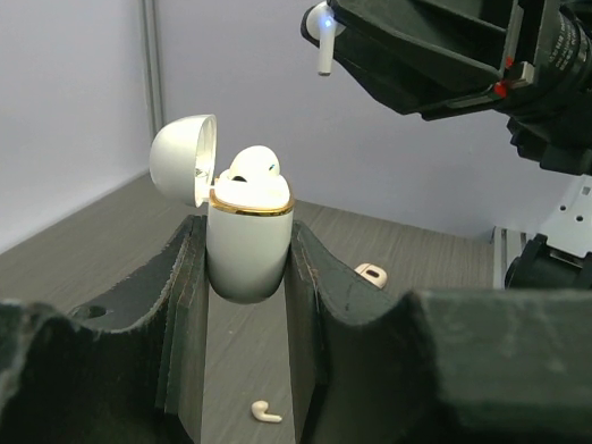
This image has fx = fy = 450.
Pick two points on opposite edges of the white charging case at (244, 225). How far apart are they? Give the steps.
Actual size ≈ 5.8 cm
Edge pixels: (184, 119), (278, 285)
Size in pixels = √((278 − 184)² + (285 − 119)²) = 191 px
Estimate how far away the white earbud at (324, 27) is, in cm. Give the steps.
Actual size ≈ 2.4 cm
Edge pixels: (319, 4), (333, 59)
Size in pixels = √((333 − 319)² + (59 − 4)²) = 57 px
Distance from the camera = focal length × actual size / size in pixels = 450 × 2.4 / 57 = 18.9 cm
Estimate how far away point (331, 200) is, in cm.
88.9
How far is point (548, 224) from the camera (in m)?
0.449
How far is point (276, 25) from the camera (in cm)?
82.2
